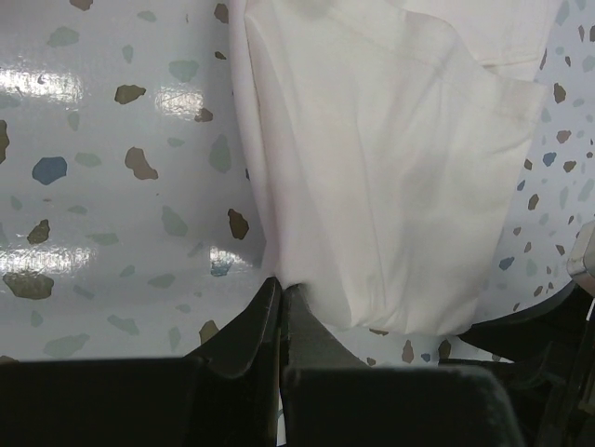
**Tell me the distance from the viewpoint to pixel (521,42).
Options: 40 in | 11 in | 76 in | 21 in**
11 in

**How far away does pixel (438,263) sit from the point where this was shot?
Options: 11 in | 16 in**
11 in

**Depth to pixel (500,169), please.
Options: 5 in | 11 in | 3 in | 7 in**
11 in

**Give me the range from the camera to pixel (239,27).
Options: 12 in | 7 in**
7 in

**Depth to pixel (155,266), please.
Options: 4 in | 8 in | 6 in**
8 in

